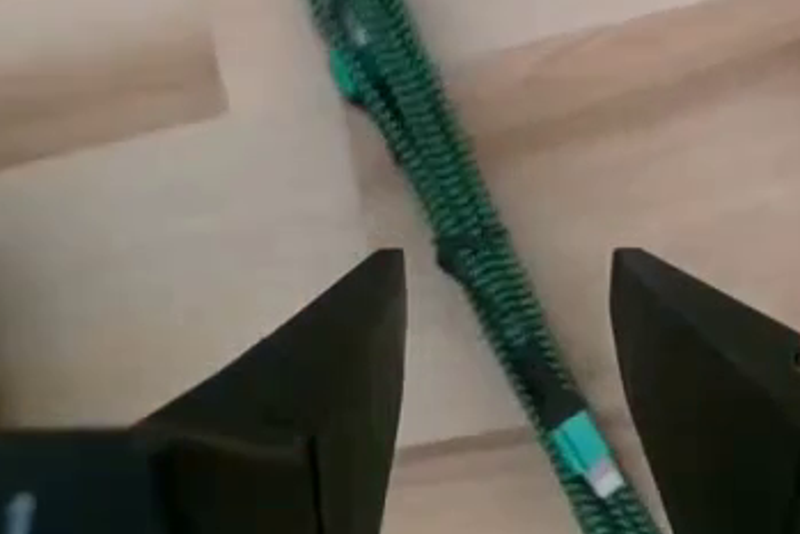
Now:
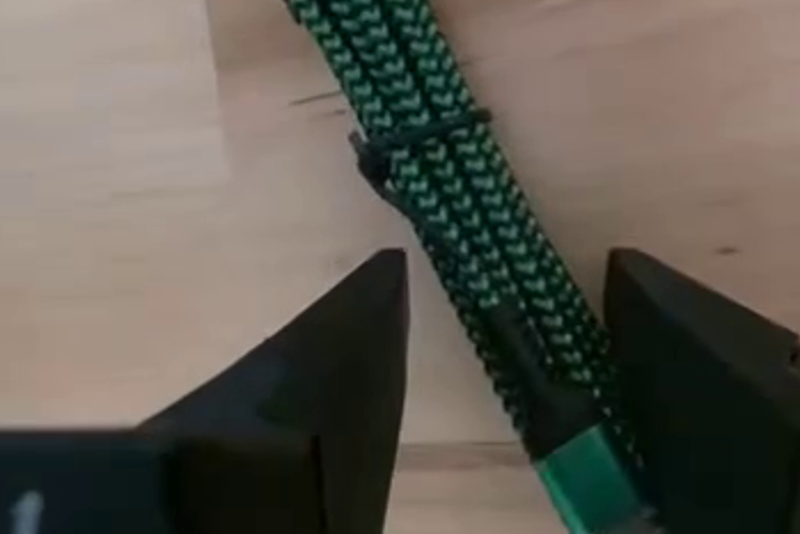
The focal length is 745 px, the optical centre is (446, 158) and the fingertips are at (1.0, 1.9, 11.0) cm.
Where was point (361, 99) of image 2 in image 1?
[437, 207]
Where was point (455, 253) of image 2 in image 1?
[498, 310]
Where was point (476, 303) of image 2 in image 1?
[509, 342]
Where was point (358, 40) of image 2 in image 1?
[438, 170]
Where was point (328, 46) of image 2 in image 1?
[418, 175]
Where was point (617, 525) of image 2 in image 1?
[598, 462]
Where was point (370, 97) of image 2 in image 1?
[443, 205]
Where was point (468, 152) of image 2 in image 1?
[503, 251]
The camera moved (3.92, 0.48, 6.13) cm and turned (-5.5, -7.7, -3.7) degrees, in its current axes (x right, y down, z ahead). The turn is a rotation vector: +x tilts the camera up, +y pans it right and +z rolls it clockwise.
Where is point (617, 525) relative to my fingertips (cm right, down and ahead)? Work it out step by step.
Match in image 1: (598, 462)
Lens distortion: small
With the camera's turn undone = (598, 462) rotated by (5.5, 7.7, 3.7) degrees = (681, 403)
Disparity in y = 403 - 525 = -122 px
Pixels from centre = 403 - 158 = 245 px
Depth = (focal length * move down - pixels from centre * move ahead) / disparity = (745 * 0.48 - 245 * 6.13) / (-122) = (357.6 - 1501.85) / (-122) = -1144.25 / (-122) = 9.4 cm
Right of the camera = (x - centre x) * depth / focal length = (617 - 446) * 9.4 / 745 = 2.2 cm
Down from the camera = (y - centre y) * depth / focal length = (525 - 158) * 9.4 / 745 = 4.6 cm
From the fingertips = (right, down, depth) - fingertips = (2.2, 4.6, 9.4) - (1.0, 1.9, 11.0) = (1.2, 2.7, -1.6) cm
Between the fingers? no
